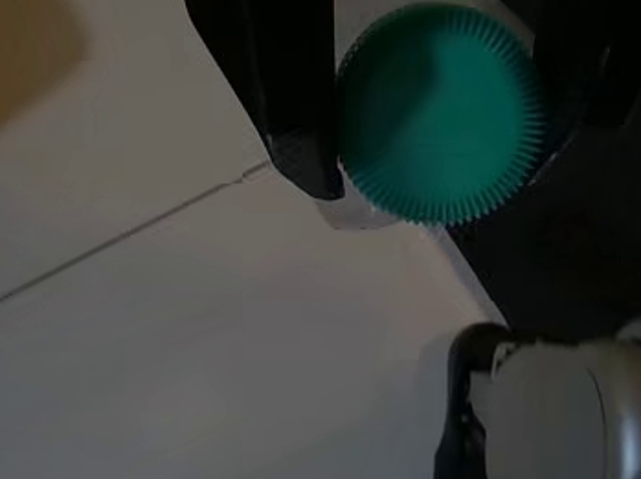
Query: Need depth of the green ribbed cap at (439, 112) from the camera.
Result: roughly 9.5 centimetres
Query: How far does the camera sit from the point at (382, 311)?
Result: roughly 59.4 centimetres
Query: Guess how far the point at (634, 424) is from the lens.
Result: roughly 22.0 centimetres
